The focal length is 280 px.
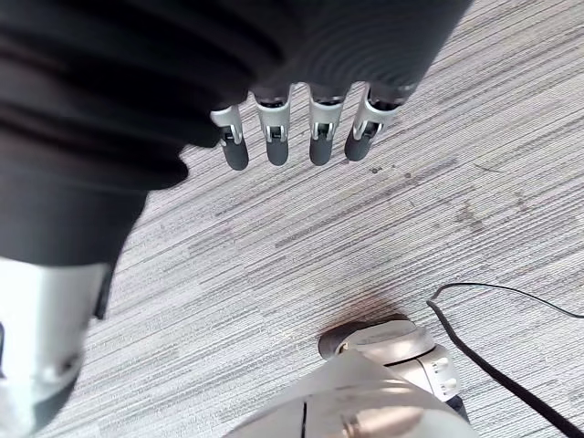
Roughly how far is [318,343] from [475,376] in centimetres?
31.3

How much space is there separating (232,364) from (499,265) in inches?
23.80

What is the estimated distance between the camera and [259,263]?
2.148 ft

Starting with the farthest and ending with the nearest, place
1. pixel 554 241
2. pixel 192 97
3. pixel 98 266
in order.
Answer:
pixel 554 241
pixel 98 266
pixel 192 97

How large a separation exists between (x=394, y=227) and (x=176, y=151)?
583mm

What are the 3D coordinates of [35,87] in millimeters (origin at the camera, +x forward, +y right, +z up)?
(62, -57, 33)

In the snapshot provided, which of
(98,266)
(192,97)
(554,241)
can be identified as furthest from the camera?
(554,241)

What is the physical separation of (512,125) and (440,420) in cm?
64.8

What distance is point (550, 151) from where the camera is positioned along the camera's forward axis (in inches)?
21.66

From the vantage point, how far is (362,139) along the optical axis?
0.173 metres

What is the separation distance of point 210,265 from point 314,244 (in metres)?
0.268

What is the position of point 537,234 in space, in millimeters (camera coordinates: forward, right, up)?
(538, 501, -9)

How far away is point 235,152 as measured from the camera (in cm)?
20.1

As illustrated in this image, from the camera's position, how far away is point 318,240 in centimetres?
62.8

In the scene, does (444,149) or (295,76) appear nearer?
(295,76)

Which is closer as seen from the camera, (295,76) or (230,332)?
(295,76)

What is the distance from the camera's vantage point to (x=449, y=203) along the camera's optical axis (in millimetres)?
577

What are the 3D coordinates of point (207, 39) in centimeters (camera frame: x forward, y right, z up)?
(4.9, -1.4, 3.4)

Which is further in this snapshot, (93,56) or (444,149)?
(444,149)

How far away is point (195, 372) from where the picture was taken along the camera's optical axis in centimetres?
64.6

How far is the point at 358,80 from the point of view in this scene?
0.071 m

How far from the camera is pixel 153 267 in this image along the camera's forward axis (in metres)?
0.732

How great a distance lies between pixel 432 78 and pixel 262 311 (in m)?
0.660
